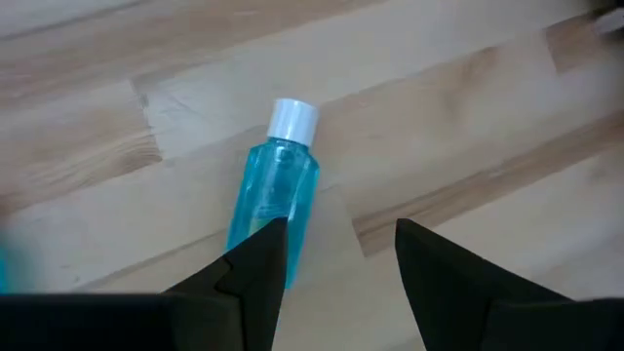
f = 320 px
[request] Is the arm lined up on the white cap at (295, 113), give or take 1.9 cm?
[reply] no
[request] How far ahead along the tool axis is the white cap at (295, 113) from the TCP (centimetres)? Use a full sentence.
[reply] Measured along the approach axis, the fingertips are short of the white cap at (295, 113) by 5.2 cm.
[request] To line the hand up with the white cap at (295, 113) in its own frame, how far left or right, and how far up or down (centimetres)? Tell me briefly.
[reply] It's 1.8 cm to the left and 3.1 cm up.
